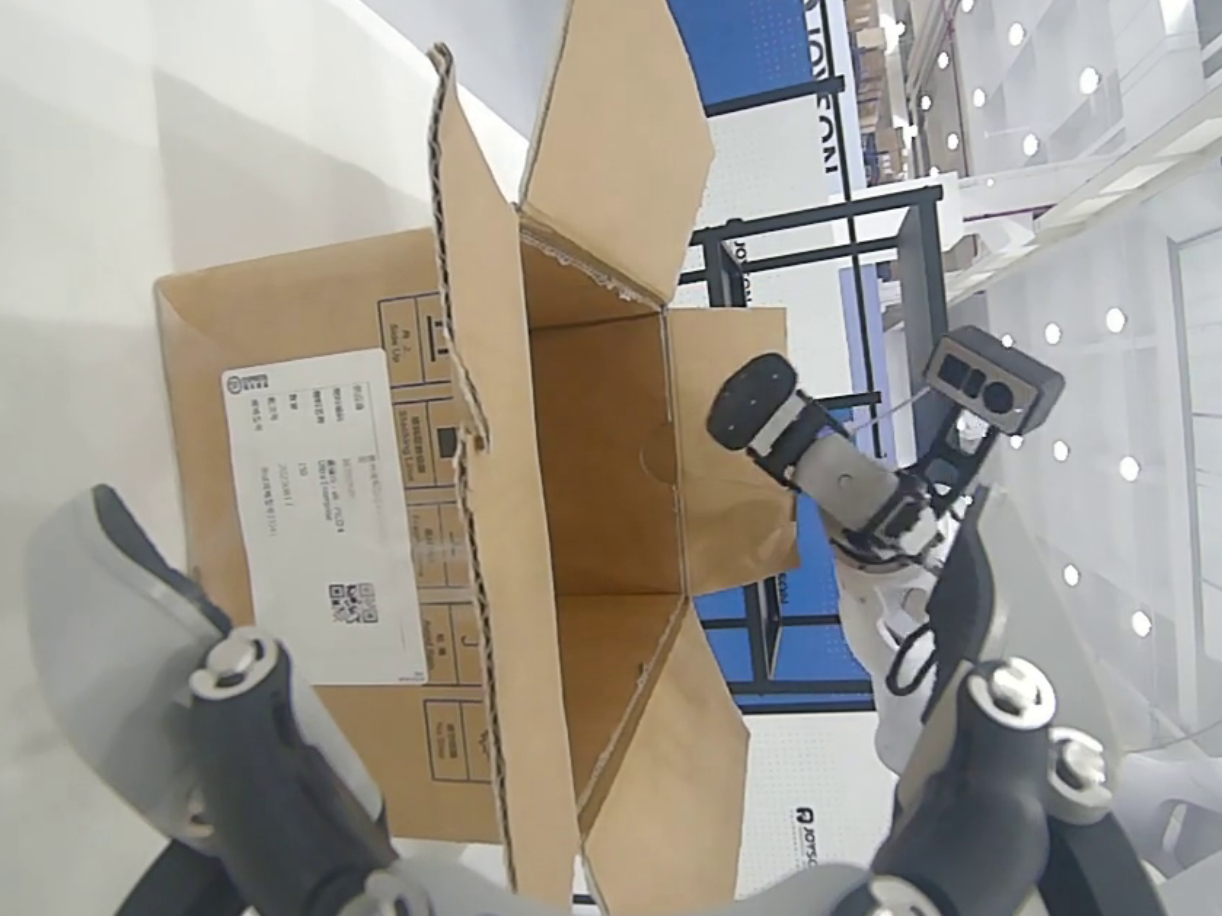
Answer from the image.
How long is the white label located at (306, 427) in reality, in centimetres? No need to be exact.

about 13 centimeters

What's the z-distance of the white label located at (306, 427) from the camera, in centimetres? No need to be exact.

about 26 centimeters

